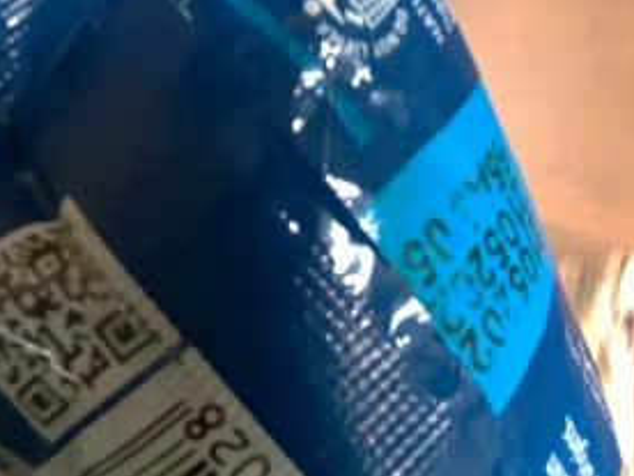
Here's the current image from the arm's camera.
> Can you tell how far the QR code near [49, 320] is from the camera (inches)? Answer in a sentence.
Relative to the camera, the QR code near [49, 320] sits at a depth of 2.2 inches.
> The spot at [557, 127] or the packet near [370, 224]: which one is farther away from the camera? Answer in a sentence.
Of the spot at [557, 127] and the packet near [370, 224], the one farther from the camera is the spot at [557, 127].
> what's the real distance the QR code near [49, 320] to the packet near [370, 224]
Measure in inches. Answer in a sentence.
The distance separating the QR code near [49, 320] and the packet near [370, 224] is roughly 0.9 inches.
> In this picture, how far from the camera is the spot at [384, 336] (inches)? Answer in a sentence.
The spot at [384, 336] sits 2.2 inches from the camera.
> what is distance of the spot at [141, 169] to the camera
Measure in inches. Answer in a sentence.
From the lens, the spot at [141, 169] is about 2.2 inches away.
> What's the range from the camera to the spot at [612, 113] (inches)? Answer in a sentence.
The camera sees the spot at [612, 113] at a depth of 18.4 inches.
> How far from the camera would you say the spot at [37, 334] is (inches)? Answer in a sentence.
In this image, the depth of the spot at [37, 334] is roughly 2.2 inches.
